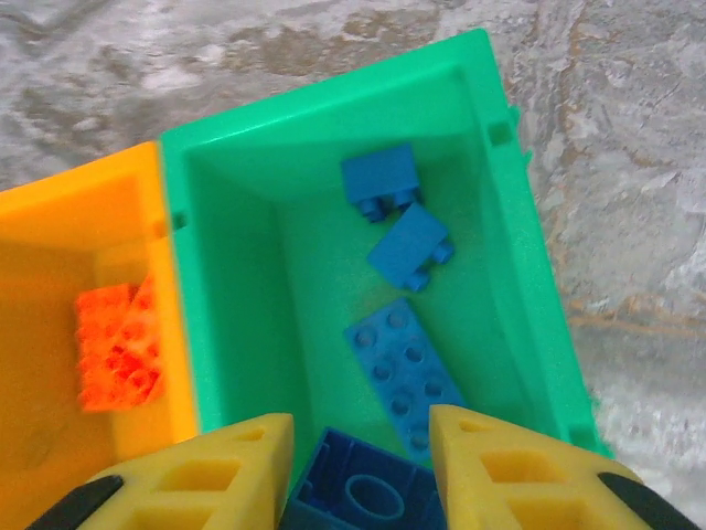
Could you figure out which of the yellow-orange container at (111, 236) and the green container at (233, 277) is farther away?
yellow-orange container
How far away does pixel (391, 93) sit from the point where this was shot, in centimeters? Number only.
14.1
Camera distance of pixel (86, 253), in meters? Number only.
0.245
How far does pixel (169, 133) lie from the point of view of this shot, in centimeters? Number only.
15.7
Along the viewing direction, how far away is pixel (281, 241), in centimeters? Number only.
22.2
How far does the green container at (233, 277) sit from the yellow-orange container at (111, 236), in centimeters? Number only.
10.4
